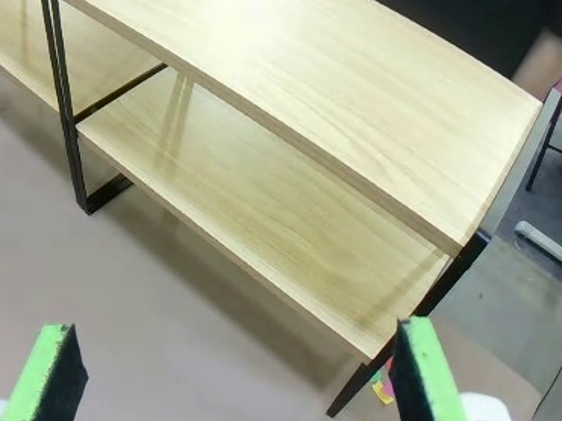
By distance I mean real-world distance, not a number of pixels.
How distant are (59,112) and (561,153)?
1.878 m

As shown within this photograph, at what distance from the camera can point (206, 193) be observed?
0.531 meters

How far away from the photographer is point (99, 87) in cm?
55.3

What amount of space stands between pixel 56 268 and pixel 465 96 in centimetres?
45.8

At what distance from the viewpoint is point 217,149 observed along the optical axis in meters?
0.572

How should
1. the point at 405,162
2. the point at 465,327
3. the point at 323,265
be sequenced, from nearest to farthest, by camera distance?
1. the point at 405,162
2. the point at 323,265
3. the point at 465,327

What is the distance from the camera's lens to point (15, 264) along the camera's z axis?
57.5 cm

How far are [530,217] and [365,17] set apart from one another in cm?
145.4

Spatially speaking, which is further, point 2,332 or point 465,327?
point 465,327

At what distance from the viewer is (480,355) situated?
0.622 metres

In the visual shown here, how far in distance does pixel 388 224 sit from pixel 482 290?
3.527 feet

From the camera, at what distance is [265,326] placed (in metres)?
0.587

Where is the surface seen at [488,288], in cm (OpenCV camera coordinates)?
(59.3, 21.9, 149.3)

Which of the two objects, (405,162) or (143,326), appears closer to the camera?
(405,162)

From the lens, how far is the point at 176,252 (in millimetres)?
624

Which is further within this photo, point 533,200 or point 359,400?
point 533,200

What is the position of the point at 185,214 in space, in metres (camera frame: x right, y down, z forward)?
(-0.088, 0.004, 0.509)

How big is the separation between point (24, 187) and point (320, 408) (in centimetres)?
43.9

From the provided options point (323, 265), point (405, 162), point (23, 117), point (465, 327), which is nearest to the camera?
point (405, 162)

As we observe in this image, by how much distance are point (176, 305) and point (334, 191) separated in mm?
208

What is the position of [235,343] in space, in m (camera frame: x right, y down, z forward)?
(-0.046, 0.140, 0.571)

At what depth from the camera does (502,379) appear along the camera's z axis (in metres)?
0.602

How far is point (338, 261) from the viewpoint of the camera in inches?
19.85
